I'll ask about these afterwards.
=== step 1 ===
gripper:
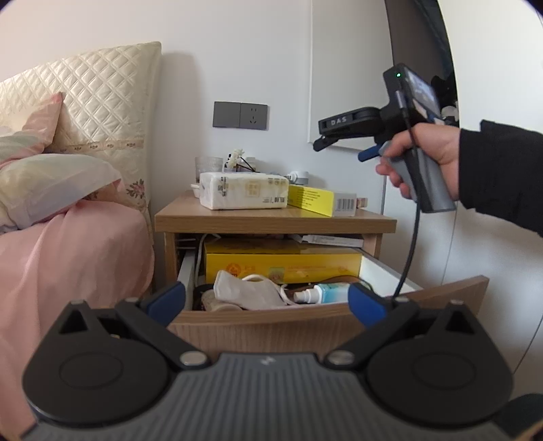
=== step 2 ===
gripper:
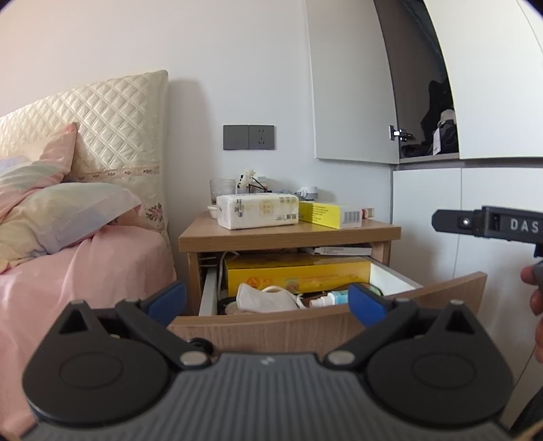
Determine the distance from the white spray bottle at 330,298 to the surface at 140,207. 44 cm
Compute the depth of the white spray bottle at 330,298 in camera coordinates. 39 cm
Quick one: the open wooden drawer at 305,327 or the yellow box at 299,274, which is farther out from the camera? the yellow box
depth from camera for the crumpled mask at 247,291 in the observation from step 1 31 cm
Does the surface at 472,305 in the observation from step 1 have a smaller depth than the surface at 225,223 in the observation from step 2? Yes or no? yes
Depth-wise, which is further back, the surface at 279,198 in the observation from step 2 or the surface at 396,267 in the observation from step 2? the surface at 396,267 in the observation from step 2
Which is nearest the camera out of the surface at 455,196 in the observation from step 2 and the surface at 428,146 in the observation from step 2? the surface at 455,196 in the observation from step 2
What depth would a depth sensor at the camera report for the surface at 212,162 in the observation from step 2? 77 cm
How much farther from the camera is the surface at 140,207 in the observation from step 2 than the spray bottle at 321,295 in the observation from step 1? 15 cm
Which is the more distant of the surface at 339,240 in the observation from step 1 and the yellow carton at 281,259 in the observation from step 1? the surface at 339,240 in the observation from step 1
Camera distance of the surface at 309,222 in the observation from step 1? 36 cm
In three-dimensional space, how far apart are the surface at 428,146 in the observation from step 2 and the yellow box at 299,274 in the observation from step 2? 72 cm
